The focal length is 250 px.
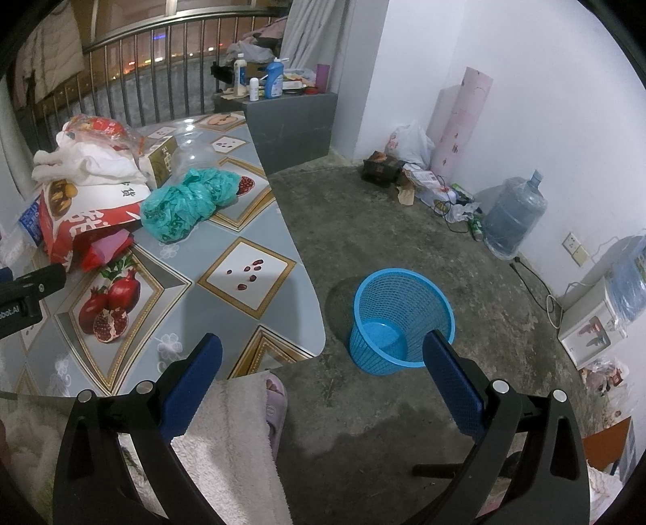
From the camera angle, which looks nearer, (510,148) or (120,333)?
(120,333)

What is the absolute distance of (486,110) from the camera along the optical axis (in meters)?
0.947

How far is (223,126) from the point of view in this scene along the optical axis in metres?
0.440

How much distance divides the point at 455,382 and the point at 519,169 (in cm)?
145.4

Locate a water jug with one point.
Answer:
[513, 218]

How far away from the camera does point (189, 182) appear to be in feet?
0.743

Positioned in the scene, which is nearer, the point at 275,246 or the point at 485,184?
the point at 275,246

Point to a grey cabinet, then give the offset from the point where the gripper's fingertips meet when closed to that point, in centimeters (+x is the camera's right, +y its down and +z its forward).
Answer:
(291, 125), offset (-14.3, -71.4, 92.4)

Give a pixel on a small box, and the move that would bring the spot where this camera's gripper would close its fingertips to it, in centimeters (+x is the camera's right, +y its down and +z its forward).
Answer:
(160, 162), offset (-22.5, -18.2, 14.1)

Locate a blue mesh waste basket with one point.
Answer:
(400,319)

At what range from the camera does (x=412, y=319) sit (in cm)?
66.5

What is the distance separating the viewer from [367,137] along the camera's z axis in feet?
4.158

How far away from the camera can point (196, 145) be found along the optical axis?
0.879 ft

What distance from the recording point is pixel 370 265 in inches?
35.22

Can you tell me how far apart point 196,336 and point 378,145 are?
1479 mm

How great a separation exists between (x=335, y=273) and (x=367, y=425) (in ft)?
1.645

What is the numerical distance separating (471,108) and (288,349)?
142.8 cm

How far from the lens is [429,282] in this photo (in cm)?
58.5

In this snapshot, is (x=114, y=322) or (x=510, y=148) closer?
(x=114, y=322)

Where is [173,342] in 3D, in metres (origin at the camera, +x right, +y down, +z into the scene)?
(-0.117, 0.060, 0.165)

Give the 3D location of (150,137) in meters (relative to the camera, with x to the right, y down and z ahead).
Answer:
(-0.382, -0.290, 0.404)
